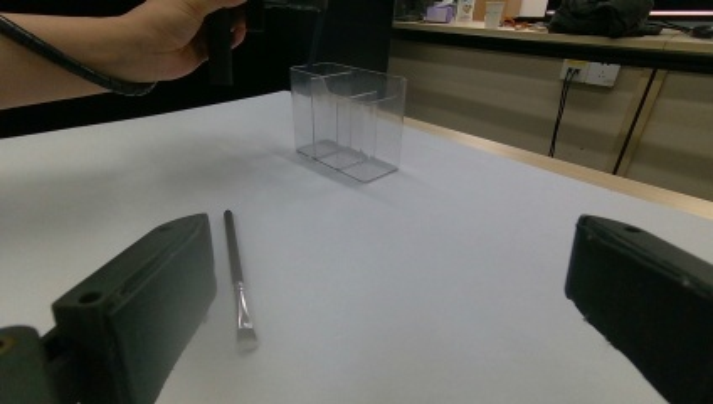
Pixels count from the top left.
depth from camera for the spot at x=427, y=29
Use m. Roughly is fine.
1.52

What's the camera depth reading for the spot at x=167, y=312? Use m. Roughly is fine.
0.07

What distance is the spot at x=473, y=76 from the camera at? Use m. Roughly is fine.
1.55

